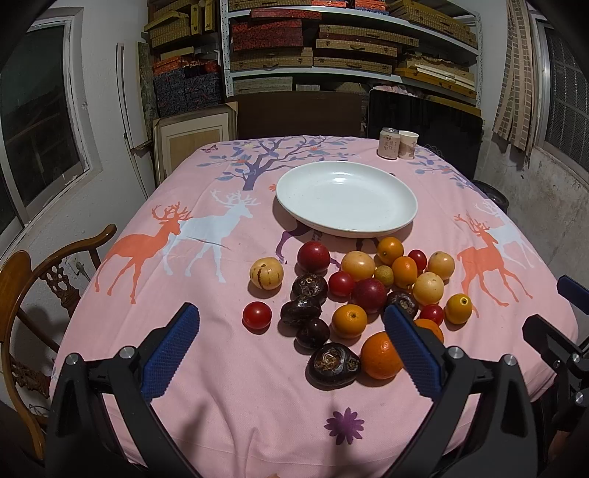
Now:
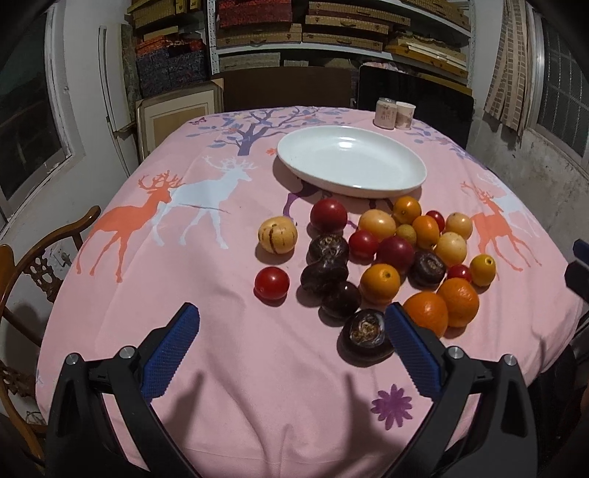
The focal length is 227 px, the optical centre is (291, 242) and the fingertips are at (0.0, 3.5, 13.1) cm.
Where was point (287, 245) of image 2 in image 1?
[273, 283]
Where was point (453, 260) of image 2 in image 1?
[428, 300]
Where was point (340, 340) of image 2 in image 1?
[308, 367]
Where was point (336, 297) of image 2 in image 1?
[306, 332]
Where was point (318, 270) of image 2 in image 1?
[292, 309]
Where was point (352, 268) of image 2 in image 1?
[328, 306]
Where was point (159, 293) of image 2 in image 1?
[166, 316]
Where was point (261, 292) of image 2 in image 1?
[247, 322]
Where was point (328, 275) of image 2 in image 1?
[301, 313]
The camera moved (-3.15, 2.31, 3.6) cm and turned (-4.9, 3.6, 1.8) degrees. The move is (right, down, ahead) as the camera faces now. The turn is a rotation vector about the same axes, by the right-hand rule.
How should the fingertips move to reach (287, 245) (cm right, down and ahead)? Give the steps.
In image 1: (273, 283)
Lens distortion: small
With the camera's turn undone = (273, 283) rotated by (4.9, -3.6, -1.8) degrees = (260, 264)
Parallax in x = 260 - 287 = -27 px
Pixels from centre = 260 - 291 = -31 px
Depth = (focal length * move right - pixels from centre * move ahead) / parallax = (227 * (-3.15) - (-31) * 3.6) / (-27) = (-715.05 - (-111.6)) / (-27) = -603.45 / (-27) = 22.4 cm
Right of the camera = (x - centre x) * depth / focal length = (287 - 291) * 22.4 / 227 = -0.4 cm
Down from the camera = (y - centre y) * depth / focal length = (245 - 242) * 22.4 / 227 = 0.3 cm
From the fingertips = (right, down, depth) - fingertips = (-0.4, 0.3, 22.4) - (0.0, 3.5, 13.1) = (-0.4, -3.2, 9.3) cm
Between the fingers? no
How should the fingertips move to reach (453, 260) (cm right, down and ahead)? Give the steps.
In image 1: (428, 300)
Lens distortion: too large to triangulate
Depth: about 20.3 cm
Right of the camera: about 17.9 cm
Down from the camera: about 2.0 cm
From the fingertips = (right, down, depth) - fingertips = (17.9, 2.0, 20.3) - (0.0, 3.5, 13.1) = (17.9, -1.5, 7.2) cm
Between the fingers? no
